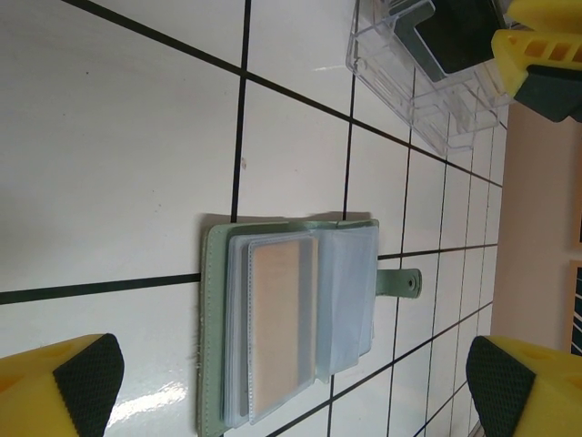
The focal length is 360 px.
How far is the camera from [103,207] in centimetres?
13.3

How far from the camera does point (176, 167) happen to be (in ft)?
0.506

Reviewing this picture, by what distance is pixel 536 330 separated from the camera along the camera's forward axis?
0.628m

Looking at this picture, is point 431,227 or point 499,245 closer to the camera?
point 431,227

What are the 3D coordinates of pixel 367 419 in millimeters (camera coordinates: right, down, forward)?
(66, 167, 301)

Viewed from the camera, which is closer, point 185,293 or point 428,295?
point 185,293

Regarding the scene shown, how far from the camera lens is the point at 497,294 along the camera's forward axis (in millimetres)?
663

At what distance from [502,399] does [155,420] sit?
138 mm

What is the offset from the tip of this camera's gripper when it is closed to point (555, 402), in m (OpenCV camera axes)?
(0.046, -0.001, -0.030)

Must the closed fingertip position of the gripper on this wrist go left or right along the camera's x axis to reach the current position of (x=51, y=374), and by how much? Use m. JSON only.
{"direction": "left", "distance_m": 0.047}

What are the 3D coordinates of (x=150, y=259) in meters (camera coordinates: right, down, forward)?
(-0.057, 0.016, 0.148)

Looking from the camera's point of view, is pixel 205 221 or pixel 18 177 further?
pixel 205 221

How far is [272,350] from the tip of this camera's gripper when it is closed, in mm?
103

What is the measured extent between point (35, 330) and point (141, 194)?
0.059 metres

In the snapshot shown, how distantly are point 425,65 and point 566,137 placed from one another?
1.665 ft

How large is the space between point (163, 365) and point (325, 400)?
14.0cm

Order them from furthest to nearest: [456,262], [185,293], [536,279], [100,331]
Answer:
[536,279]
[456,262]
[185,293]
[100,331]

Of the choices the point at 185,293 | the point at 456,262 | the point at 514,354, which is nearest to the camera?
the point at 514,354

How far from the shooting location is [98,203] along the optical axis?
0.131m

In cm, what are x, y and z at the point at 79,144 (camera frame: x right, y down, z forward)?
(-7.4, -2.7, 12.5)

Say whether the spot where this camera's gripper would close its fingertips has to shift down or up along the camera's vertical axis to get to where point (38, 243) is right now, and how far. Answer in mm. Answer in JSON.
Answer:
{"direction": "up", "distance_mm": 27}

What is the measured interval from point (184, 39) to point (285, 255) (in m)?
0.112

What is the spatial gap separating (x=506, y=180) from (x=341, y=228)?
1.857ft

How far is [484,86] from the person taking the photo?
33.1cm

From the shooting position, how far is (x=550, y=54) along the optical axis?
201mm

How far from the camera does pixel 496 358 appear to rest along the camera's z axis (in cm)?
8.1

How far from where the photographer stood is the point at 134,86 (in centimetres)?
13.8
